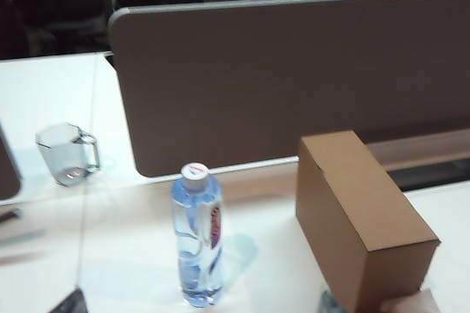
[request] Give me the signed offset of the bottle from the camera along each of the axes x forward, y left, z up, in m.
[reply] [0.465, 0.048, -0.052]
